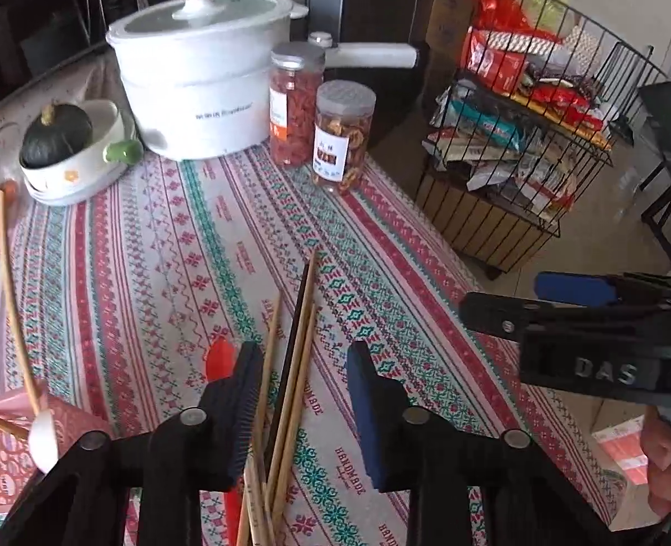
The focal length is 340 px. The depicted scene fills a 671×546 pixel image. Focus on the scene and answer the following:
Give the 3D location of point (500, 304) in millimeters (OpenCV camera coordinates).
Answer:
(76, 15, 144)

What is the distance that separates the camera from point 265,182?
1.278 feet

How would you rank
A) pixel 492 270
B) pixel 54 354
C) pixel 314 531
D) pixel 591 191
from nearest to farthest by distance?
pixel 314 531, pixel 54 354, pixel 492 270, pixel 591 191

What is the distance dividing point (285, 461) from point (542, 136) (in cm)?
60.7

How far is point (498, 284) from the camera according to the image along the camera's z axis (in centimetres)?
75.2

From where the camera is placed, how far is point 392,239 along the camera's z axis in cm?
35.7

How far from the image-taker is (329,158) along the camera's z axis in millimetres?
345

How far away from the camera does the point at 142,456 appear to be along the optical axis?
65mm

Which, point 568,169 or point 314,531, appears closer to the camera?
point 314,531

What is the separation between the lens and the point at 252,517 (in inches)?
7.38

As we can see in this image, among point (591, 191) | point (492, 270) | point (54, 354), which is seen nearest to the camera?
point (54, 354)

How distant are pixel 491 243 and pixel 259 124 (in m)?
0.538

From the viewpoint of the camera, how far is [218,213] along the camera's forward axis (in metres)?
0.355

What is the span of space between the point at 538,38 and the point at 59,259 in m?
0.685

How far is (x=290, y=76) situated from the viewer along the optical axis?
31.0 centimetres

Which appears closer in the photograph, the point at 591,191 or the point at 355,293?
the point at 355,293

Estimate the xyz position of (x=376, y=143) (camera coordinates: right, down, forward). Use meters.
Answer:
(0.124, -0.373, 0.937)

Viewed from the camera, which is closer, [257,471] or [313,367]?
[257,471]

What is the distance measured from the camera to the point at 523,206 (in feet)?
1.863

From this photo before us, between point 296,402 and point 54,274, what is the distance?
295 mm

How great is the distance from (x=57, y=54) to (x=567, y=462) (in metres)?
0.876

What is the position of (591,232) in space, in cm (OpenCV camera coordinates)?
(89.9, -13.1, 93.4)

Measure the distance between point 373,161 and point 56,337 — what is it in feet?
1.409
